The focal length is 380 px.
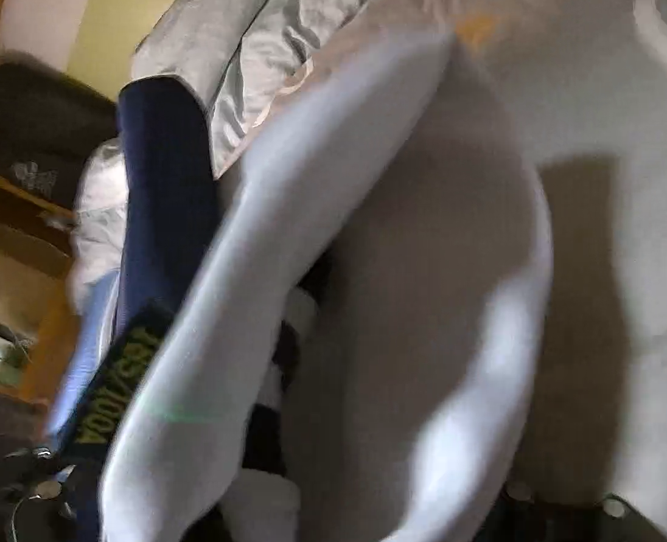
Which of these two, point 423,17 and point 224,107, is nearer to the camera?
point 423,17

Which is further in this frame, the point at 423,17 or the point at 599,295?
the point at 423,17

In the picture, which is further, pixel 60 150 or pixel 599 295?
pixel 60 150

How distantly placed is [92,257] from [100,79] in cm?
54.4

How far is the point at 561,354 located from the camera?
3.62 inches

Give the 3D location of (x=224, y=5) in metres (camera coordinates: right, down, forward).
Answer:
(-0.140, -0.400, 0.436)

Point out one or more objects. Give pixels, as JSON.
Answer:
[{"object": "yellow-lettered label", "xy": [121, 381]}]

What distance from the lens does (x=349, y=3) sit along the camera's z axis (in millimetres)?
394

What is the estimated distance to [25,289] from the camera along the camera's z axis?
45.17 inches

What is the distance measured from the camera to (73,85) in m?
0.83

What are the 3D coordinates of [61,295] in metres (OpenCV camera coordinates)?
(-0.921, 0.063, 1.036)

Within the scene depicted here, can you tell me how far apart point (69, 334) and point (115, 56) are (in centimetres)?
89.0

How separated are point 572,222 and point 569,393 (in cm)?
5.5

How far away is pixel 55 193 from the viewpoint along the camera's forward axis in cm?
107.1

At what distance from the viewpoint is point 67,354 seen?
96.6 cm

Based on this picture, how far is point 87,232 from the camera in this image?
0.88 metres

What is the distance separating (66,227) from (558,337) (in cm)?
157.1

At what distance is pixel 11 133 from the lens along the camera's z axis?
2.736 feet
